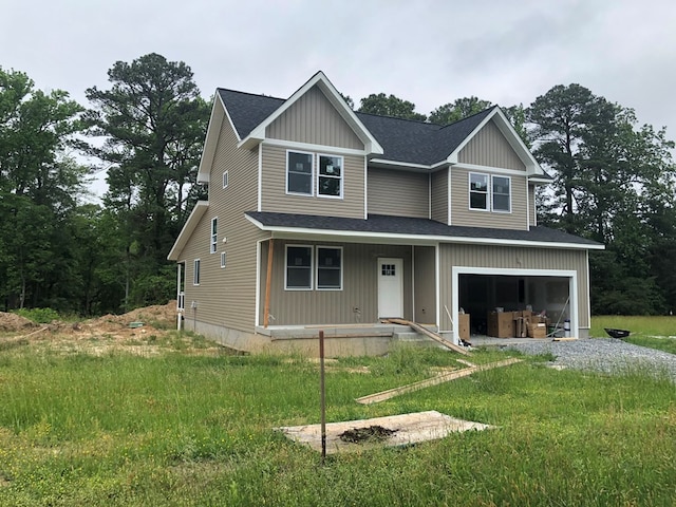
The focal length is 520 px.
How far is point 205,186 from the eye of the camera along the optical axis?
37.1 metres

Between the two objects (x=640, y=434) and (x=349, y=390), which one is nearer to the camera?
(x=640, y=434)

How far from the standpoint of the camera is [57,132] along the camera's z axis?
34281 mm

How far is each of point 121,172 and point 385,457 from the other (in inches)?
1367

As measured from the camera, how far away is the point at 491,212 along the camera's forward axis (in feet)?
59.2

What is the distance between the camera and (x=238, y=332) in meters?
16.0

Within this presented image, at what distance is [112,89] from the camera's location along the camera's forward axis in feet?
117

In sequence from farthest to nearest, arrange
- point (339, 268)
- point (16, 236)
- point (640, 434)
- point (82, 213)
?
point (82, 213) → point (16, 236) → point (339, 268) → point (640, 434)

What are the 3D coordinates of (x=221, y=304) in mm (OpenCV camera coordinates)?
(-3980, 1747, 17828)

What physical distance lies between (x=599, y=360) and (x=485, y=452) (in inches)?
357

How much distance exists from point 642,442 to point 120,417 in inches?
221

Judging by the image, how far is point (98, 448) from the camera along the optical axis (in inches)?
200

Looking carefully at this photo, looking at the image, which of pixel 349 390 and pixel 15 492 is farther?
pixel 349 390

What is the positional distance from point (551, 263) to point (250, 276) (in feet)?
33.0

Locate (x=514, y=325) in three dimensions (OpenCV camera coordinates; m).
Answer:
(6.26, 2.56, 18.50)

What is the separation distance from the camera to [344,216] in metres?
16.0

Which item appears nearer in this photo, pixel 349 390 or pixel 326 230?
pixel 349 390

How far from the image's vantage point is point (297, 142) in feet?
51.0

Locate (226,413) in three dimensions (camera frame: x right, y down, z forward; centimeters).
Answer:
(-138, 198, 646)

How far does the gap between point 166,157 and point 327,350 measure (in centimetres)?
2792

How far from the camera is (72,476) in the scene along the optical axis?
4.37 metres

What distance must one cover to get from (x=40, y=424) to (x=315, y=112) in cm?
1194

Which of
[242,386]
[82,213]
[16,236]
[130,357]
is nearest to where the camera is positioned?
[242,386]
